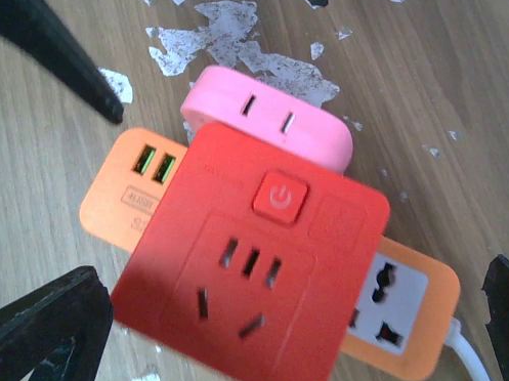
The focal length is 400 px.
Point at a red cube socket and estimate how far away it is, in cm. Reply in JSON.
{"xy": [245, 272], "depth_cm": 10.6}
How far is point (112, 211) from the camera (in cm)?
16.4
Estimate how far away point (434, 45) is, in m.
0.223
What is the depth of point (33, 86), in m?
0.206
